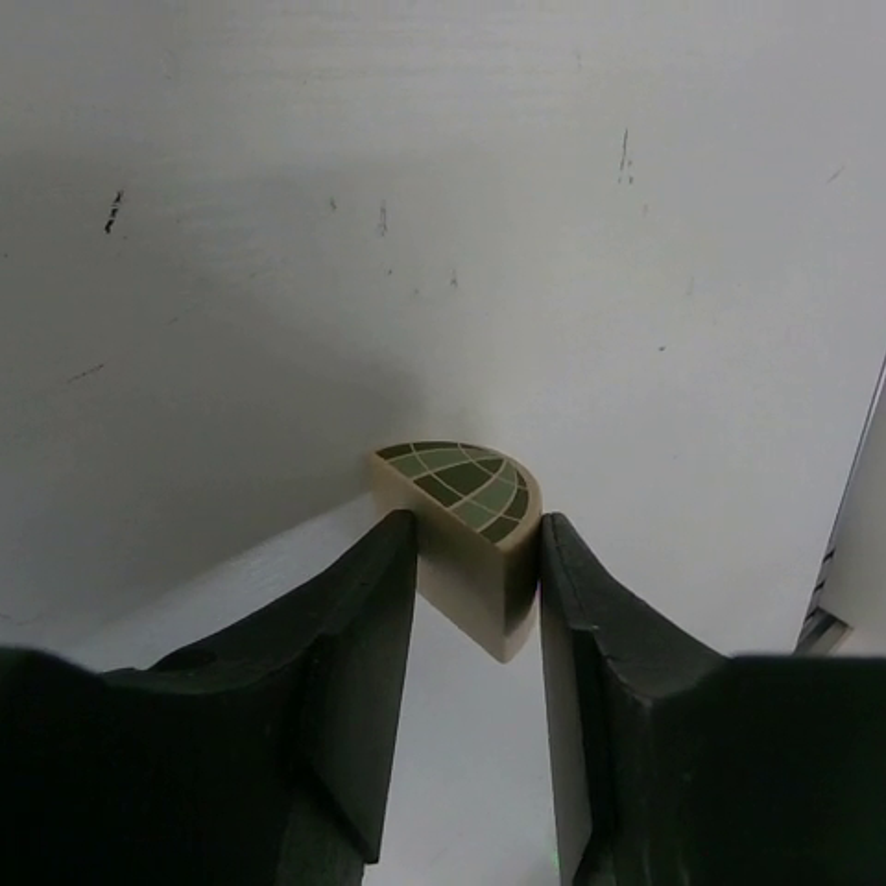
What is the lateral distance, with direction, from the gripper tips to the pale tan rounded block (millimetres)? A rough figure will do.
right by 1 mm

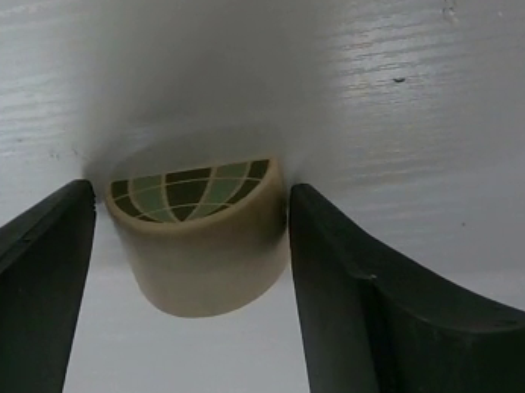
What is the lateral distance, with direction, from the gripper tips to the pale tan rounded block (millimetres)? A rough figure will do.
right by 4 mm

